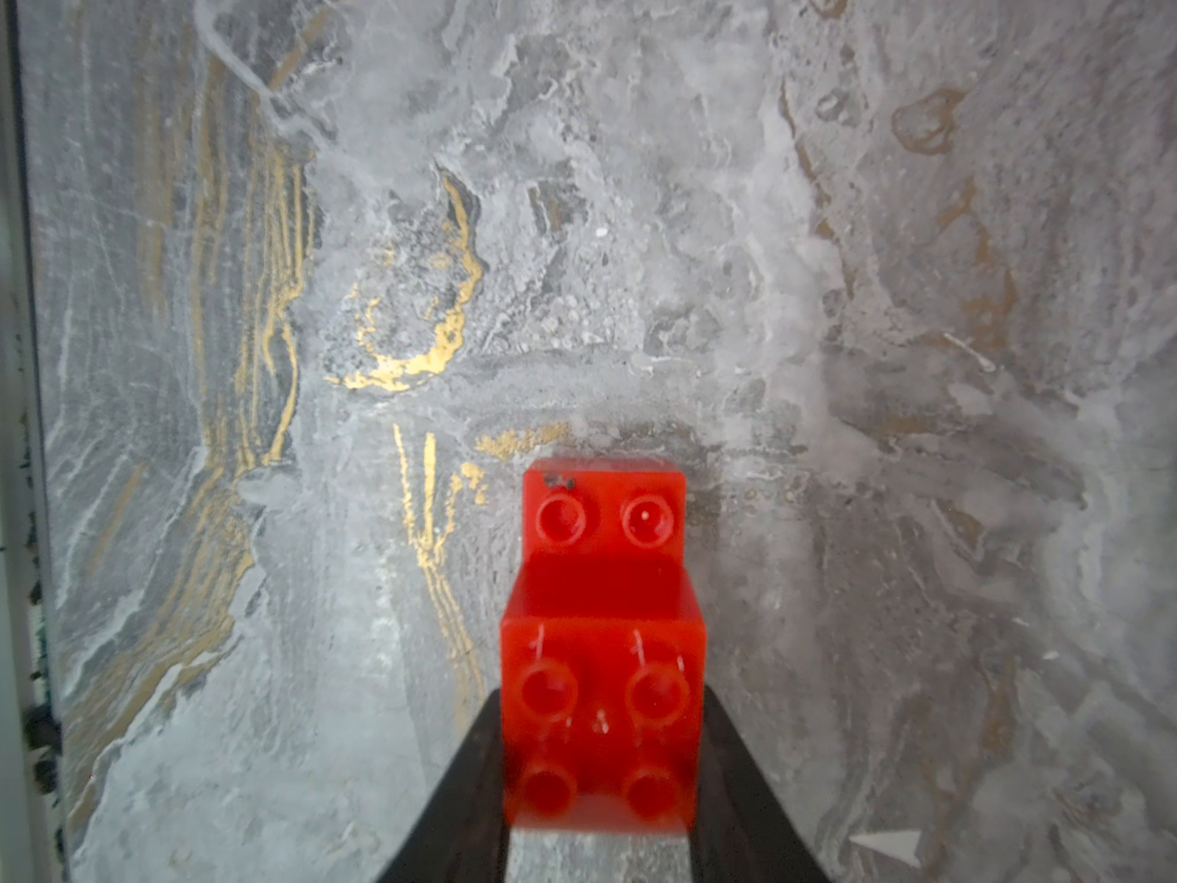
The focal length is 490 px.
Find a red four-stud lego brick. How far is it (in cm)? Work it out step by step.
Pixel: (605, 627)
Edges: (501, 642), (705, 648)
Span in the image = √((705 − 501)² + (648 − 642)²) = 204 px
Actual span ≈ 3.2 cm
Depth = focal length × actual span ÷ span in the image = 490 × 3.2 ÷ 204 = 7.7 cm
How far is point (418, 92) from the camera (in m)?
0.110
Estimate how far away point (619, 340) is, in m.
0.115
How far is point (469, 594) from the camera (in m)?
0.122
